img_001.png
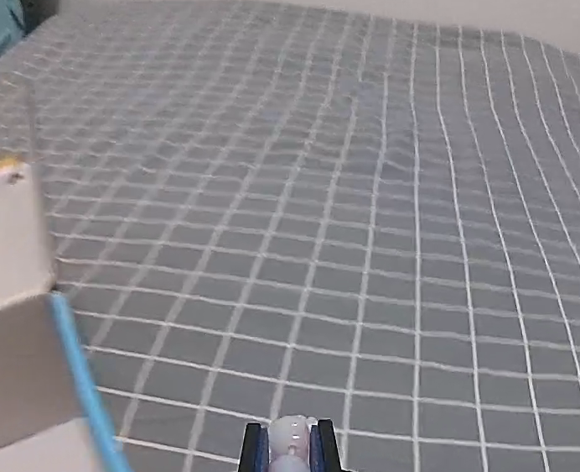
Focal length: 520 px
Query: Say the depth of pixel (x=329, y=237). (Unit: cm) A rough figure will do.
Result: Close to 53 centimetres.
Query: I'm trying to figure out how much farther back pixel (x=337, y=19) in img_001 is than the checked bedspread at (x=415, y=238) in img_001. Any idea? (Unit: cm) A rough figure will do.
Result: Pixel (x=337, y=19) in img_001 sits 53 centimetres further back.
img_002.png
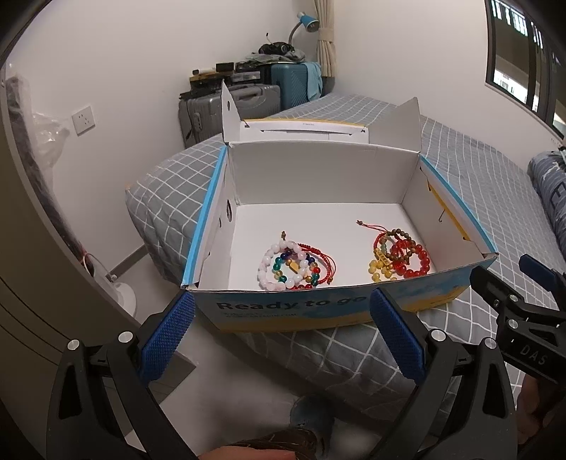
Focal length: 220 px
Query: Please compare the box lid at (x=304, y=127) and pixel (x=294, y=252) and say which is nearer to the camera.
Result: Going with pixel (x=294, y=252).
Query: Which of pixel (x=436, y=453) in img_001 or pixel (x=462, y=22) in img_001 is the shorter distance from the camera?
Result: It looks like pixel (x=436, y=453) in img_001 is nearer.
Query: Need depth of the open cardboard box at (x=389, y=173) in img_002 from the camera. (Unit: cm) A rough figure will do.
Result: Roughly 34 centimetres from the viewpoint.
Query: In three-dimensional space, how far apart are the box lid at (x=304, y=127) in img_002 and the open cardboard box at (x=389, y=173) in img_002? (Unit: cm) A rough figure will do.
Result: Just about 27 centimetres.
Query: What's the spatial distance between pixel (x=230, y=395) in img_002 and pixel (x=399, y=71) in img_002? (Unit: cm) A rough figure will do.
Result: They're about 178 centimetres apart.
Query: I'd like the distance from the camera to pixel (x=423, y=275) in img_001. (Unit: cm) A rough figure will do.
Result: I'd say 48 centimetres.
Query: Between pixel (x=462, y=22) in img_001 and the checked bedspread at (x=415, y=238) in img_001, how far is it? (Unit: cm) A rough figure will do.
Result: The distance is about 79 centimetres.
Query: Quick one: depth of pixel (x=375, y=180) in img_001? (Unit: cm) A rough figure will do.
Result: I'd say 63 centimetres.
